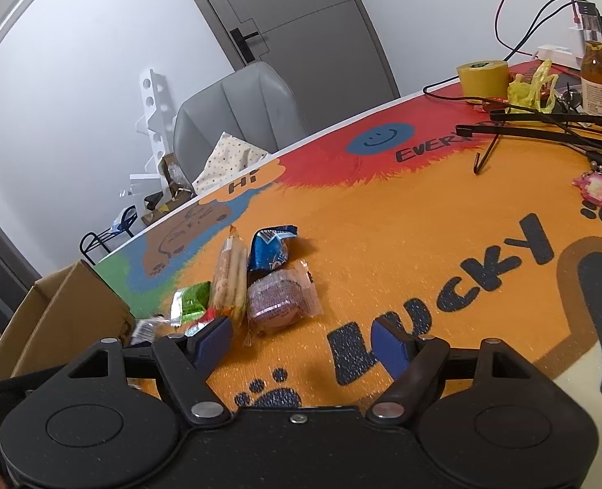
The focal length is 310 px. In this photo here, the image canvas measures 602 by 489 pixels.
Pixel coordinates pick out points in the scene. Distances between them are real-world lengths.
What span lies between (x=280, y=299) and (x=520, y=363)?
15.7cm

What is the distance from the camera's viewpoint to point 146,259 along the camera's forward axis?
1.429ft

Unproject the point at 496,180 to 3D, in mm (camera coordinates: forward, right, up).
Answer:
(229, 172, 57)

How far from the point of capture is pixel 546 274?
0.147 m

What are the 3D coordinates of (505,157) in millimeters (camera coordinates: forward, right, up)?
(245, 200, 86)

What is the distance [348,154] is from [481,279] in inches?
10.33

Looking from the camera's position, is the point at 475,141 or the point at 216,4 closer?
the point at 475,141

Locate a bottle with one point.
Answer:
(597, 78)

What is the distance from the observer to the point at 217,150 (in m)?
1.003

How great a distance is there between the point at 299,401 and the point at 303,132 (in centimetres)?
86.5

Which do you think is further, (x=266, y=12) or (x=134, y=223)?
(x=134, y=223)

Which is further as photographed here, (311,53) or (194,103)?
(311,53)

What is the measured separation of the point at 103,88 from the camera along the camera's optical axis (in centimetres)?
151.3

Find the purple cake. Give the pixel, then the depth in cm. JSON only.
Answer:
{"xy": [279, 299], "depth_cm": 20.5}

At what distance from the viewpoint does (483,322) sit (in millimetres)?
151

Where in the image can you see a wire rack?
(537, 124)

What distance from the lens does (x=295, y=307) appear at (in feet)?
0.666

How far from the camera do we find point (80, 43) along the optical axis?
1.290m

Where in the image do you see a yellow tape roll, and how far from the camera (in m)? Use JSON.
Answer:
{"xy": [482, 76], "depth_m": 0.316}

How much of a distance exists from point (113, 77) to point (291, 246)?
2004mm

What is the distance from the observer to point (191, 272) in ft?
1.109
